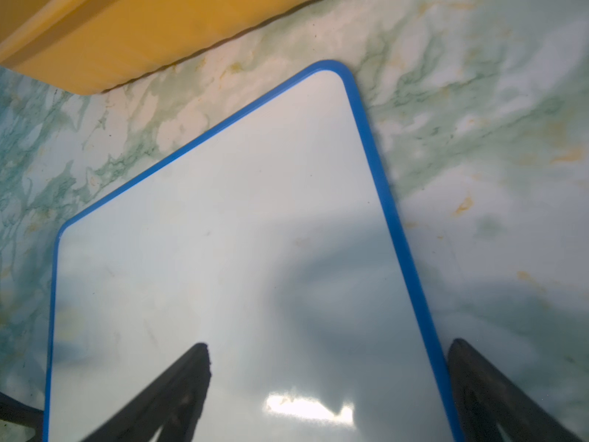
depth of the point at column 36, row 93 ... 34 cm
the point at column 488, row 109 distance to camera ... 10 cm
the point at column 479, row 25 z distance from camera ... 10 cm
sensor-to-point at column 127, row 243 distance ... 21 cm
camera distance difference the point at column 249, row 333 vs the point at column 435, row 244 ... 4 cm
range to the point at column 522, row 314 ... 8 cm
